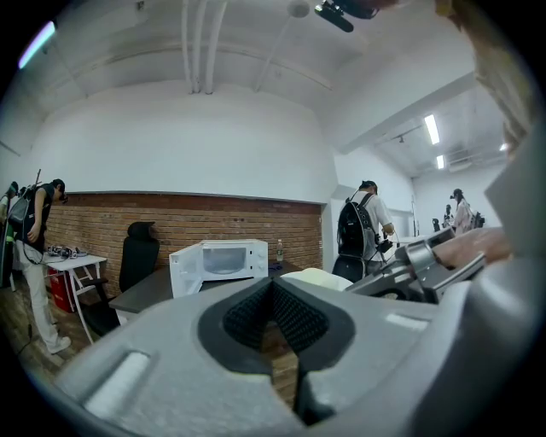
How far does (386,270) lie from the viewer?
0.136m

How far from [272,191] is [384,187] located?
2.756 metres

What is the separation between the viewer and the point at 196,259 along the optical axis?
67.5 centimetres

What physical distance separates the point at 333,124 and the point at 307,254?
1933 millimetres

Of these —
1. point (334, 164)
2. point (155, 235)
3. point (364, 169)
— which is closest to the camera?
point (155, 235)

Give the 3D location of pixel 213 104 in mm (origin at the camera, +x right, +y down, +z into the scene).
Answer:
(-727, -1393, 1200)

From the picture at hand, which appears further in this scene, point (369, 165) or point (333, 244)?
point (369, 165)

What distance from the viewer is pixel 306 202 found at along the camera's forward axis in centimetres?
157.4

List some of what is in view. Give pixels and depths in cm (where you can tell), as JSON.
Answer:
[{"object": "black office chair", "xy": [137, 252]}, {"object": "microwave", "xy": [224, 259], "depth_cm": 102.0}]

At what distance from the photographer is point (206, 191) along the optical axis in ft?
3.641

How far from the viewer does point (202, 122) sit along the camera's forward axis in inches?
44.90

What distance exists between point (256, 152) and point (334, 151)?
1.040 metres

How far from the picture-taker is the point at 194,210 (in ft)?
3.838

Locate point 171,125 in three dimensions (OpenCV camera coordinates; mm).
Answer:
(-1101, -1002, 1011)

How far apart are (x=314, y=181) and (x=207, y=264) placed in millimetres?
1499

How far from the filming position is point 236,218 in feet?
4.325

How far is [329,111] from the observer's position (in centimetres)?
158.9

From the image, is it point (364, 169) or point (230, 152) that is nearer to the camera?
point (230, 152)
